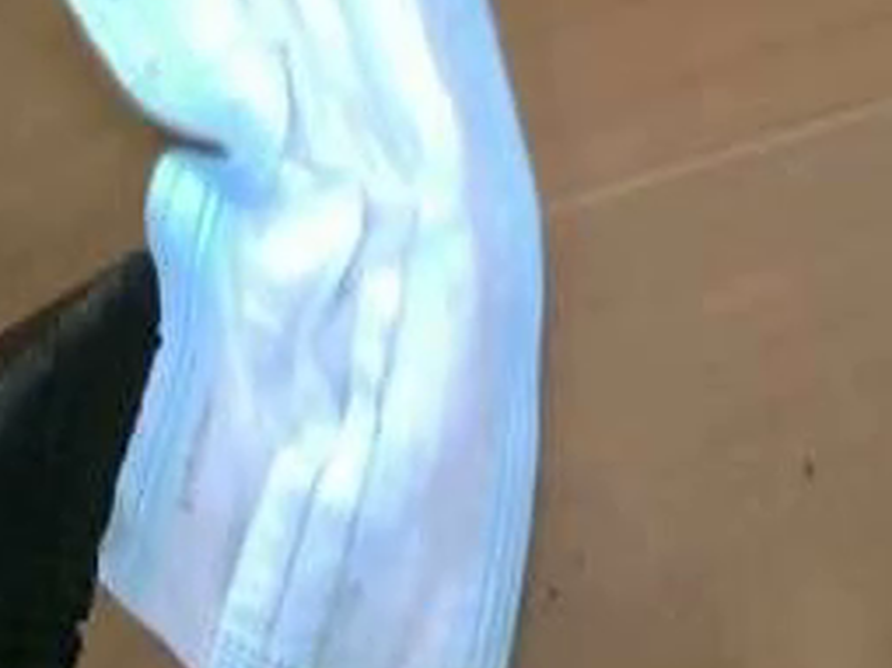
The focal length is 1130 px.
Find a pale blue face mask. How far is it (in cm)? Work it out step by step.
Location: (330, 466)
Edges: (153, 249), (540, 221)
Size in the image = √((540 - 153)² + (249 - 221)²) = 388 px
Physical size ≈ 8.4 cm
Depth = focal length × physical size / size in the image = 1130 × 8.4 / 388 = 24.5 cm
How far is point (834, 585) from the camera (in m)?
0.232
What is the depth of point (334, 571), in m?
0.220
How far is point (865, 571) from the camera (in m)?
0.234
